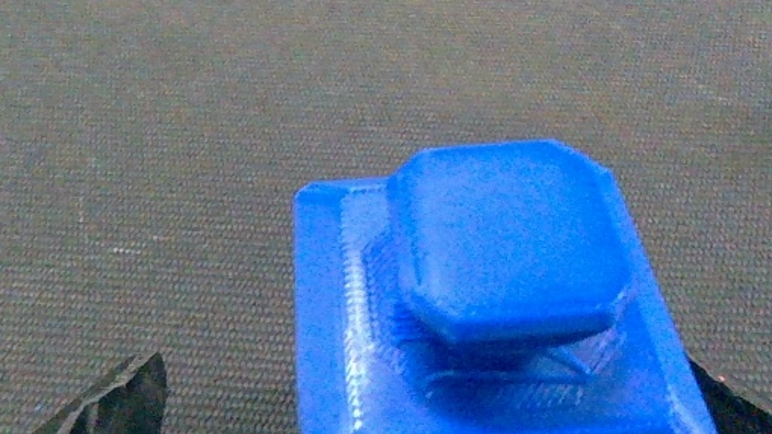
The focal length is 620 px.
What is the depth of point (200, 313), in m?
0.150
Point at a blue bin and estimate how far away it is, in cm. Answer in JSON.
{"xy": [503, 410], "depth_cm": 6.3}
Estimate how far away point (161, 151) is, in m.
0.186
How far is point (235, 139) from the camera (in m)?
0.185
